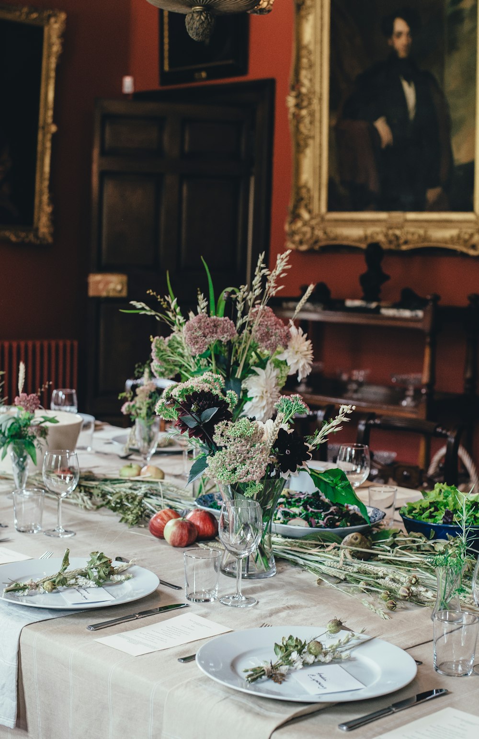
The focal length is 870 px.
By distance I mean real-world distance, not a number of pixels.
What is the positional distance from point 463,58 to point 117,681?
3.78 m

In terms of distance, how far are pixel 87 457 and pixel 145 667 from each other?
1.56 metres

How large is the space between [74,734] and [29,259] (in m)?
4.46

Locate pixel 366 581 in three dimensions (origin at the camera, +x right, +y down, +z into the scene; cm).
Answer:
(23, 38, 158)

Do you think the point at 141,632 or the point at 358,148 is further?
the point at 358,148

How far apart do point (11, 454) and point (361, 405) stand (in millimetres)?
2276

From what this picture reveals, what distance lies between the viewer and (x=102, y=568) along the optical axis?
1497mm

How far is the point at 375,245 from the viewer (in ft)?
14.4

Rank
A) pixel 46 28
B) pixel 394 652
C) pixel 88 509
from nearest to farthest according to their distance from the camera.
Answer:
pixel 394 652, pixel 88 509, pixel 46 28

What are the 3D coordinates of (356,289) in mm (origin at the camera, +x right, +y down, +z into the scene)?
(646, -444, 4797)

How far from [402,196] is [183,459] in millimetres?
2389

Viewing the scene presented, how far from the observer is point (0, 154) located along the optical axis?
16.9ft

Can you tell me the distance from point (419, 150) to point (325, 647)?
3607 millimetres

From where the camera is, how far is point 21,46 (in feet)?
17.1

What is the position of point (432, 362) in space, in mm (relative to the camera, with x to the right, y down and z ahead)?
(887, -33, 3990)

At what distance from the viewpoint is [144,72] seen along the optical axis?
5770mm

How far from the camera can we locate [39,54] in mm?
5266

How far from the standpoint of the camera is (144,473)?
2338 mm

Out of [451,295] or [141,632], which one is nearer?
[141,632]

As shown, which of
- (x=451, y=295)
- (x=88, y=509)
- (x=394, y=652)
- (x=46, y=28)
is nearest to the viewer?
(x=394, y=652)

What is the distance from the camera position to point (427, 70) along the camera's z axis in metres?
4.35

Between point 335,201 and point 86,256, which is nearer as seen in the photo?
point 335,201

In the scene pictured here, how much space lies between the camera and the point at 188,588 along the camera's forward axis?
1497mm
